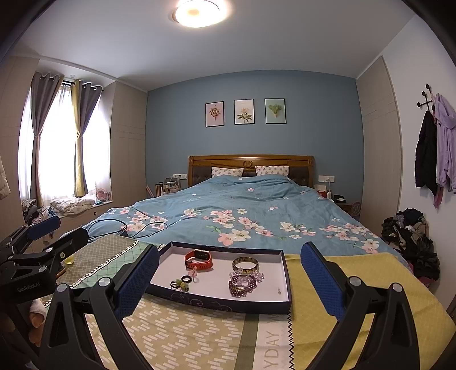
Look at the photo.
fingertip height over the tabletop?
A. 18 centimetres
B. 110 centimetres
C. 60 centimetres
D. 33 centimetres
A. 18 centimetres
